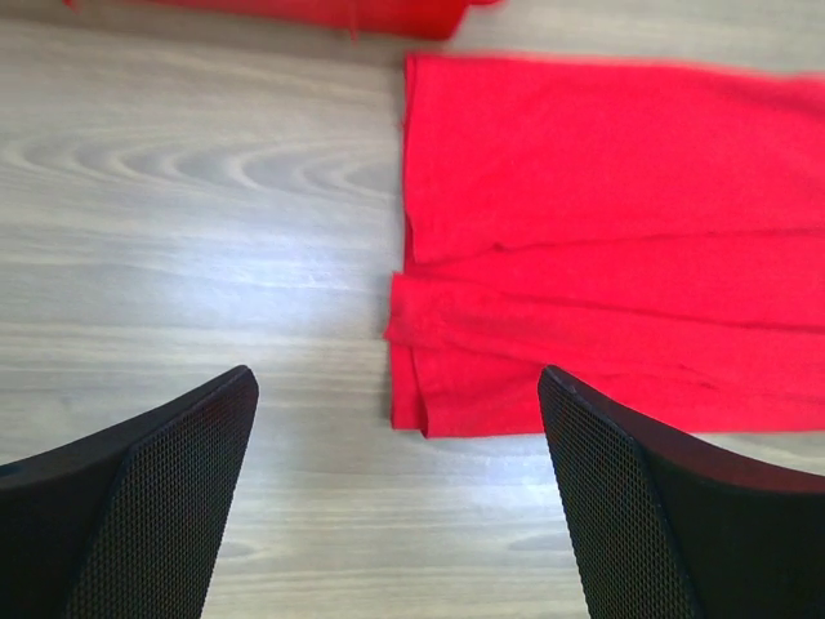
viewer distance to the red cloth at (616,219): 0.30 meters
required lateral move for the red cloth at (616,219): right
